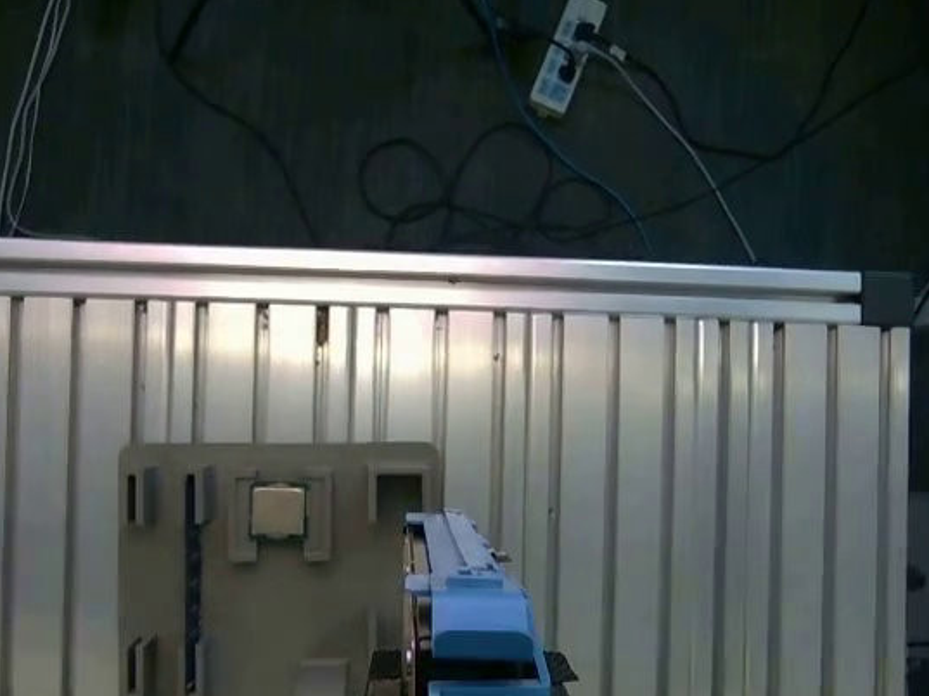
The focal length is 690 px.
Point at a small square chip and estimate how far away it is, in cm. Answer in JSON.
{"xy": [279, 513], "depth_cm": 43.3}
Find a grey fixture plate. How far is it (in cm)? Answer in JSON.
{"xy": [300, 608], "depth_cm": 44.5}
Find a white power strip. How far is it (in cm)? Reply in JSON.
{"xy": [563, 35], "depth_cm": 129.4}
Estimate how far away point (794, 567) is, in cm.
47.6
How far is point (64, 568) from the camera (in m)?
0.445
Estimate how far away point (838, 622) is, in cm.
47.6
